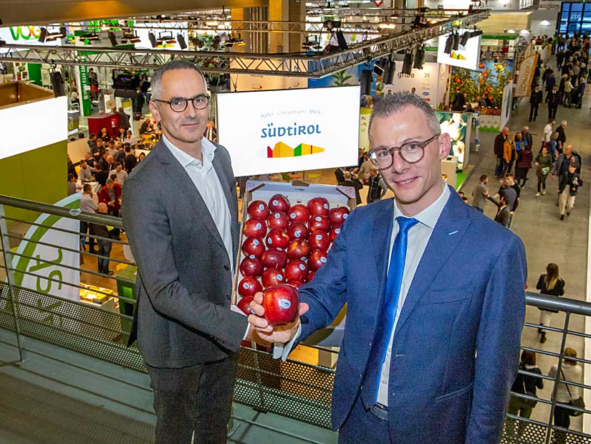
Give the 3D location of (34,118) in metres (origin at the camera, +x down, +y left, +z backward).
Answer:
(-1.49, 3.78, -8.82)

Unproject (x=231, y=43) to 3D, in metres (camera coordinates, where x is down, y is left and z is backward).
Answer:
(-4.00, 1.43, -13.72)

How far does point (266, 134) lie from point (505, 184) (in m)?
4.81

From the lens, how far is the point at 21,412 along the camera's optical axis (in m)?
3.03

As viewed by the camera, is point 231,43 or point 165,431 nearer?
point 165,431

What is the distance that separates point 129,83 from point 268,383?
15644 mm

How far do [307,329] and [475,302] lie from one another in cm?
51

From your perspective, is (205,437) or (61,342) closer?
(205,437)

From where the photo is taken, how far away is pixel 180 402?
2.16m

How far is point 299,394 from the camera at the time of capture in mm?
3000

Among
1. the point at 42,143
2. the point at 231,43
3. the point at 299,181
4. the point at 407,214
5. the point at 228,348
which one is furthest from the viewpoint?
the point at 231,43

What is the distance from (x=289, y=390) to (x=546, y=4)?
143ft

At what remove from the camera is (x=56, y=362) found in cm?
345

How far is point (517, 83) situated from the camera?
22628mm

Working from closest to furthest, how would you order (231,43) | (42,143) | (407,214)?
(407,214), (42,143), (231,43)

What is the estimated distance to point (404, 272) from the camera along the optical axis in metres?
1.68

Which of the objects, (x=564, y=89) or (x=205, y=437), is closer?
(x=205, y=437)

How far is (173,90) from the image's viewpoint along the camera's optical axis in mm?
1963

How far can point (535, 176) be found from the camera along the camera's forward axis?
15.7 m

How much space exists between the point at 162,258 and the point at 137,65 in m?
10.8

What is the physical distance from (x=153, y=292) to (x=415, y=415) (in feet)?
2.82

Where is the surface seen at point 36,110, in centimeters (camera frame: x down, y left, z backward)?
(-160, 373, -877)

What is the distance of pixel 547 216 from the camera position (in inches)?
507
